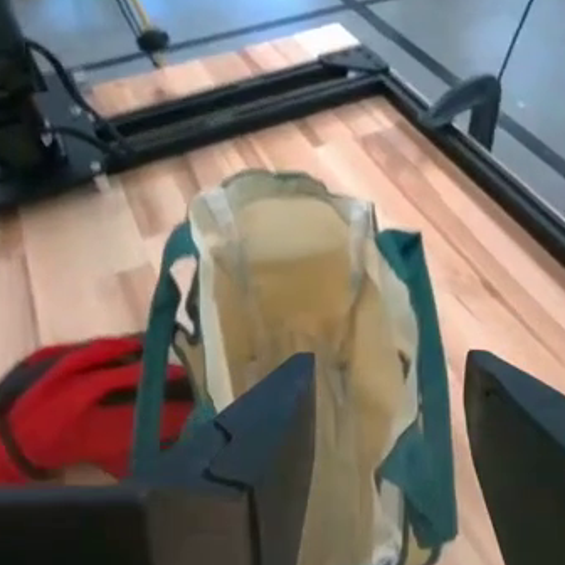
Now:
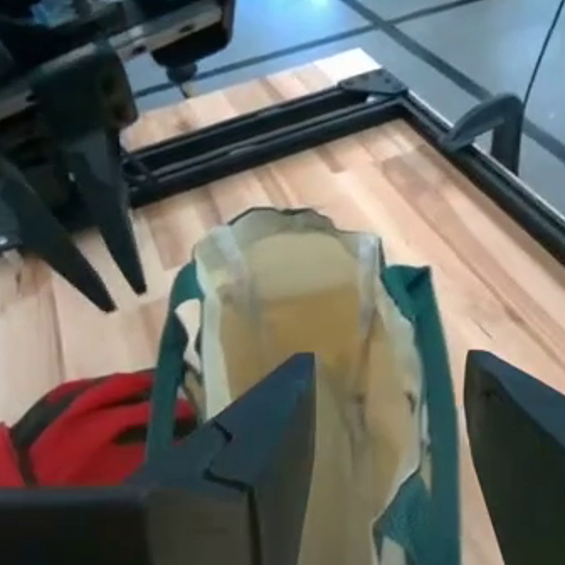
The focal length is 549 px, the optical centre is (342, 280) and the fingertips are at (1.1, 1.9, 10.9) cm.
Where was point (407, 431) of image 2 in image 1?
[401, 390]
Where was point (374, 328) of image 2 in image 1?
[362, 295]
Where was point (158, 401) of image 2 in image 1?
[148, 366]
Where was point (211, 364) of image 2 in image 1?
[206, 323]
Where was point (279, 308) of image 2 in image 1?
[269, 272]
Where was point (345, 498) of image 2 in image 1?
[331, 464]
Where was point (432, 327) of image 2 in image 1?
[425, 289]
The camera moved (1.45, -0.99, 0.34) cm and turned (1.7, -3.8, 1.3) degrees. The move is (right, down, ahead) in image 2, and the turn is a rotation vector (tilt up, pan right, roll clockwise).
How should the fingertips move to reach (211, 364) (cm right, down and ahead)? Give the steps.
Same point in image 1: (206, 323)
Lens distortion: small
Without the rotation = (206, 323) rotated by (-1.7, 3.8, -1.3) degrees = (245, 341)
Disparity in x = 245 − 211 = 34 px
Pixels from centre = 245 − 342 = -97 px
Depth = (focal length × move right − pixels from centre × move ahead) / disparity = (549 × 1.45 − (-97) × 0.34) / 34 = (796.05 − (-32.98)) / 34 = 829.03 / 34 = 24.4 cm
Right of the camera = (x − centre x) × depth / focal length = (211 − 342) × 24.4 / 549 = -5.8 cm
Down from the camera = (y − centre y) × depth / focal length = (364 − 280) × 24.4 / 549 = 3.7 cm
From the fingertips = (right, down, depth) − fingertips = (-5.8, 3.7, 24.4) − (1.1, 1.9, 10.9) = (-6.9, 1.8, 13.5) cm
Would the fingertips close on that exact spot? no
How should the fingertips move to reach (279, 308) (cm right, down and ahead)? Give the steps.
Same point in image 1: (269, 272)
Lens distortion: small
Without the rotation = (269, 272) rotated by (-1.7, 3.8, -1.3) degrees = (306, 290)
Disparity in x = 306 − 279 = 27 px
Pixels from centre = 306 − 342 = -36 px
Depth = (focal length × move right − pixels from centre × move ahead) / disparity = (549 × 1.45 − (-36) × 0.34) / 27 = (796.05 − (-12.24)) / 27 = 808.29 / 27 = 29.9 cm
Right of the camera = (x − centre x) × depth / focal length = (279 − 342) × 29.9 / 549 = -3.4 cm
Down from the camera = (y − centre y) × depth / focal length = (308 − 280) × 29.9 / 549 = 1.5 cm
From the fingertips = (right, down, depth) − fingertips = (-3.4, 1.5, 29.9) − (1.1, 1.9, 10.9) = (-4.5, -0.4, 19.0) cm
Would the fingertips close on that exact spot? no
